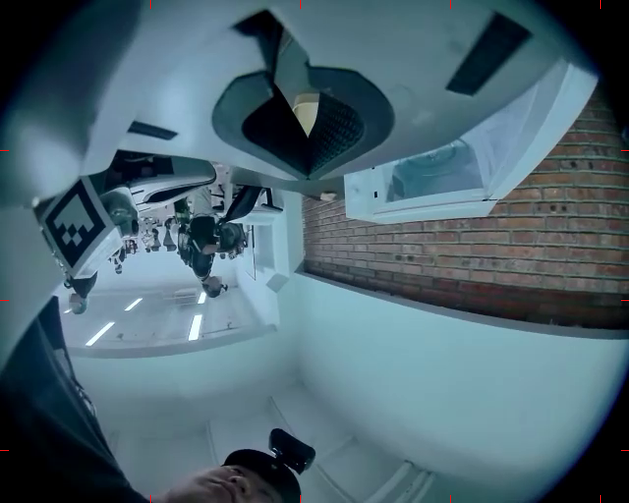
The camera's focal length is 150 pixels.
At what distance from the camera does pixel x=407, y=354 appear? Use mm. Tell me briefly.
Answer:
Around 608 millimetres.
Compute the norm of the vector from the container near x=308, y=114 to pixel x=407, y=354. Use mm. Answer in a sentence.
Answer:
I get 1053 millimetres.
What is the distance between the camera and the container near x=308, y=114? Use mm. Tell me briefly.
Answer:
Looks like 274 millimetres.
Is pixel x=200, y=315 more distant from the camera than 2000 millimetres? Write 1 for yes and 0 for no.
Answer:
1
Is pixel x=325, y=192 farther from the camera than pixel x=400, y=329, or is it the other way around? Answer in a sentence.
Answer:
Pixel x=325, y=192 is the more distant one.
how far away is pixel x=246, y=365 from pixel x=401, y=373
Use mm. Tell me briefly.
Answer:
Roughly 1581 millimetres in a straight line.
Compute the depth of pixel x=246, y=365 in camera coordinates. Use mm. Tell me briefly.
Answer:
Somewhere near 1366 millimetres.
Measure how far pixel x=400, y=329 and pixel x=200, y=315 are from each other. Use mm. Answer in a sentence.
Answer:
It comes to 4197 millimetres.
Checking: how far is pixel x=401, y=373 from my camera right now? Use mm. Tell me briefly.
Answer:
620 millimetres from the camera.
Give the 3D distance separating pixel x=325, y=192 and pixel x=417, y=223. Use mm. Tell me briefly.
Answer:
Roughly 585 millimetres.
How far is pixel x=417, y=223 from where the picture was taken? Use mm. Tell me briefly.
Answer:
686 millimetres.
